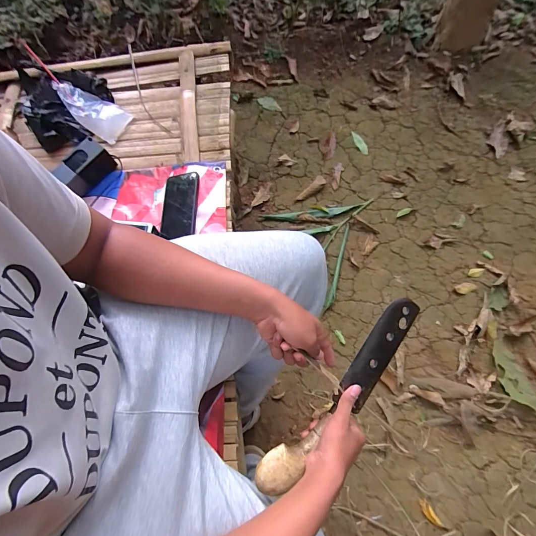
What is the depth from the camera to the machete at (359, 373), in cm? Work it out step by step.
Edges: (417, 305), (261, 493)
Physical size across the view: about 38.7 cm
Apparent size = sqrt((417 - 261)^2 + (493 - 305)^2) = 244 px
Focal length: about 310 px
Distance from the camera = focal length * physical size / apparent size = 310 * 38.7 / 244 = 49.2 cm
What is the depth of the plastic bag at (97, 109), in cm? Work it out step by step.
Edges: (51, 84), (125, 131)
Physical size across the view: about 20.8 cm
Apparent size = sqrt((125 - 51)^2 + (131 - 84)^2) = 88 px
Distance from the camera = focal length * physical size / apparent size = 310 * 20.8 / 88 = 73.3 cm
